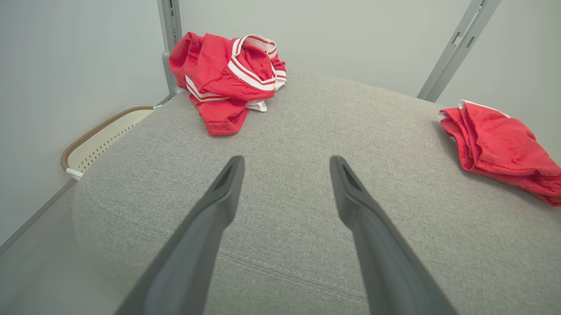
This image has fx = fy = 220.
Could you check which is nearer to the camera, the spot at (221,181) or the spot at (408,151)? spot at (221,181)
